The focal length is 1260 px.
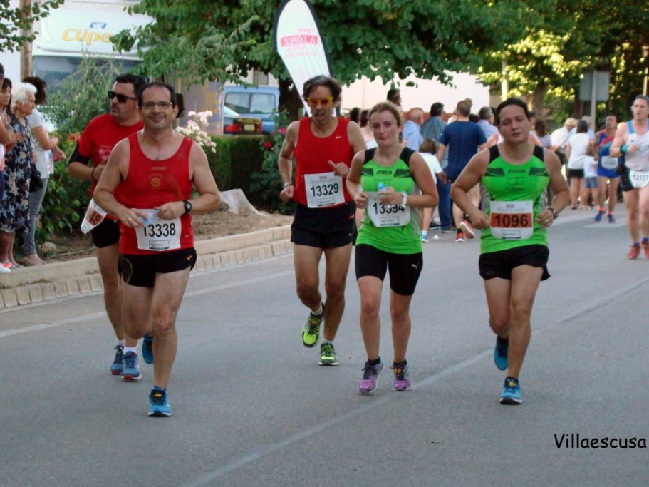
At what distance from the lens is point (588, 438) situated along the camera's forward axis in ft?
21.1

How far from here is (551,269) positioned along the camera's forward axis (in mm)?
14156

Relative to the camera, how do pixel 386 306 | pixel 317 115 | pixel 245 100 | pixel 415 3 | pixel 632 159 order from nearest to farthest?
1. pixel 317 115
2. pixel 386 306
3. pixel 632 159
4. pixel 415 3
5. pixel 245 100

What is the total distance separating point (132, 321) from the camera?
7.24 metres

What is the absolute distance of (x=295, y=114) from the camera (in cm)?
2261

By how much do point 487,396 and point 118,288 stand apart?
249 centimetres

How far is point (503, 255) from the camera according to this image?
732 centimetres

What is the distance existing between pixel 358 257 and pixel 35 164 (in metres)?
5.90

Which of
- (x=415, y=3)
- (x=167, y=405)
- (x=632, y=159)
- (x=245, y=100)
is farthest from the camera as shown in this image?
(x=245, y=100)

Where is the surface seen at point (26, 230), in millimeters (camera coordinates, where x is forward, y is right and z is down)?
(12431, -2946, -127)

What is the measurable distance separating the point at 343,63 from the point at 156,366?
49.6ft

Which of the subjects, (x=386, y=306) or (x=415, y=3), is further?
(x=415, y=3)

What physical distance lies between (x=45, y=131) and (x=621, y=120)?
109 ft

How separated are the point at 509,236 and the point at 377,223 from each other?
805 mm

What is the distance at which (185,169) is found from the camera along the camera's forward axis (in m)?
7.00

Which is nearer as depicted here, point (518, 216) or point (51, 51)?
point (518, 216)

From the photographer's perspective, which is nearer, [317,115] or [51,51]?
[317,115]

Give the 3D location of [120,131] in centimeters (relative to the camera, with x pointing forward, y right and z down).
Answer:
(809, -131, -72)

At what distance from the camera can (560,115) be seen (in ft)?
155

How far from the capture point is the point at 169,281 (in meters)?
6.95

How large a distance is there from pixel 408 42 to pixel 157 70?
4.37m

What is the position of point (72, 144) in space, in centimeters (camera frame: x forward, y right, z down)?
(1449, -290, -114)

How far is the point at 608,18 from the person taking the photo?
37942 millimetres
